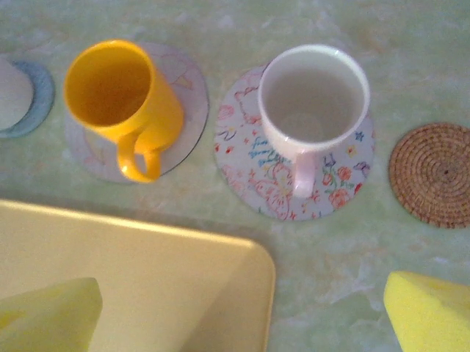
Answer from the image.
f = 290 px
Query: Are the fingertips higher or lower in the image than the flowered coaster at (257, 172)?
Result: lower
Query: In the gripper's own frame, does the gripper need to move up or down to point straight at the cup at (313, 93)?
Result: up
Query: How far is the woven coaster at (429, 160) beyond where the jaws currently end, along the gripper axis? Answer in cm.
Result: 20.1cm
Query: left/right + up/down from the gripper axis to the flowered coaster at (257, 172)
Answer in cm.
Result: right: 2.0cm; down: 5.4cm
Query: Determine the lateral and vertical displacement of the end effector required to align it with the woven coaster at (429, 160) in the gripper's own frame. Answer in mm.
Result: right: 195mm; down: 35mm
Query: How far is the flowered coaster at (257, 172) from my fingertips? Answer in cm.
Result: 22.2cm
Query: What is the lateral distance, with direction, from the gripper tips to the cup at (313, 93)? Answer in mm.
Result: right: 71mm
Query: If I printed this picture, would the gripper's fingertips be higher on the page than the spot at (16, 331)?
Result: yes
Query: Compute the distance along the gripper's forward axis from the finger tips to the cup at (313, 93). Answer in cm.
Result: 21.1cm
